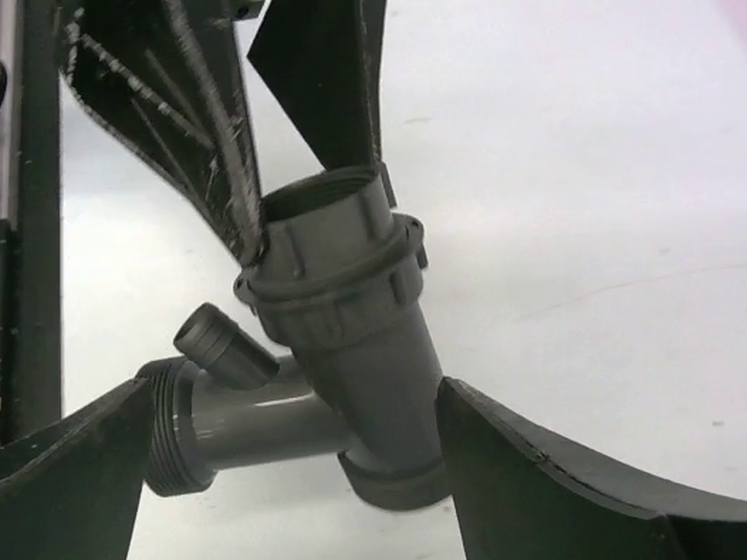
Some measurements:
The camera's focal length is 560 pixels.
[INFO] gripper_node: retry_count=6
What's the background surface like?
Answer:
Plain, whitish, with faint marks
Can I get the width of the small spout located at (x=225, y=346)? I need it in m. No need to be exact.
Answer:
0.02 meters
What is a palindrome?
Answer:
A palindrome is a word or phrase that reads the same forwards and backwards.
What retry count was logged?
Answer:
6
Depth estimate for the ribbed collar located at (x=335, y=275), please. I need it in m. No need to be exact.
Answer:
0.17 meters
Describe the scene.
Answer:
A dark grey plastic pipe fitting with a side branch and a small spout is seen against a pale, lightly marked surface. Black gripper fingers reach in from the top and from the lower corners of the view.
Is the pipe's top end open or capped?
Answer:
Open
